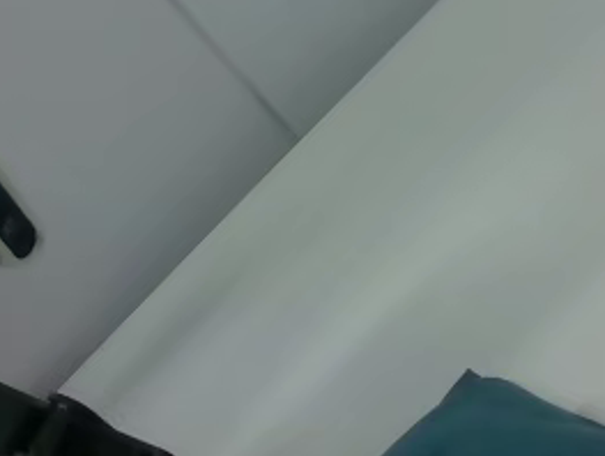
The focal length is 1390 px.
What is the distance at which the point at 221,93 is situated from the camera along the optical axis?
929mm

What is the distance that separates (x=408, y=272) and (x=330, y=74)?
321mm

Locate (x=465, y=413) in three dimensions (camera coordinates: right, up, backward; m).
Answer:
(0.059, -0.067, -0.512)

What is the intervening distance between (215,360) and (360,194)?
0.122 meters

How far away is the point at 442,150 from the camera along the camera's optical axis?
74.0 cm

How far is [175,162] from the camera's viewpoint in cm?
92.5

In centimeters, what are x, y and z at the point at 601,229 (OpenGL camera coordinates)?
(12.2, 0.0, -57.3)

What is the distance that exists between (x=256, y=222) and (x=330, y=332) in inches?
7.47

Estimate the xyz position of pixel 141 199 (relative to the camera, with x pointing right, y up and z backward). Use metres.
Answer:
(-0.107, 0.019, -0.919)

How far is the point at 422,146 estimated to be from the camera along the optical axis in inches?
29.99

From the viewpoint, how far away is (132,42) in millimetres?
897

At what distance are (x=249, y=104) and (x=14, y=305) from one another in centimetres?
20.5

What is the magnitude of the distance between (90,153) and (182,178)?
0.066 m

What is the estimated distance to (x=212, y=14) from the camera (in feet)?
3.001

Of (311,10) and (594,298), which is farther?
(311,10)

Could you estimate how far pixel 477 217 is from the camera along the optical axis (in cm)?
65.7

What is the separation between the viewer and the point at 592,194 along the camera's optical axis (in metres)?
0.599

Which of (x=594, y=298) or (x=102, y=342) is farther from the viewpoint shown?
(x=102, y=342)

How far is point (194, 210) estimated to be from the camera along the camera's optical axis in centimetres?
93.6

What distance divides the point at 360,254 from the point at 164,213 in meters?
0.246
